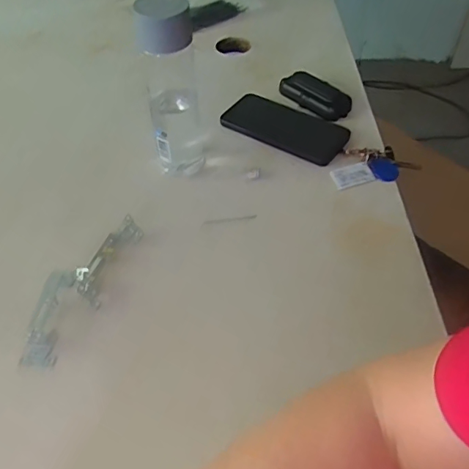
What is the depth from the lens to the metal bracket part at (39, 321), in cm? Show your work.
Opposite edges: (60, 270), (36, 366)
Physical size across the view ≈ 9.2 cm
Apparent size = √((60 - 36)² + (366 - 270)²) = 99 px
Focal length ≈ 480 px
Distance from the camera = focal length × physical size / apparent size = 480 × 9.2 / 99 = 44.6 cm
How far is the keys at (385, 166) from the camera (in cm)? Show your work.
Opposite edges: (341, 152), (421, 168)
Physical size across the view ≈ 10.2 cm
Apparent size = √((421 - 341)² + (168 - 152)²) = 82 px
Distance from the camera = focal length × physical size / apparent size = 480 × 10.2 / 82 = 59.7 cm
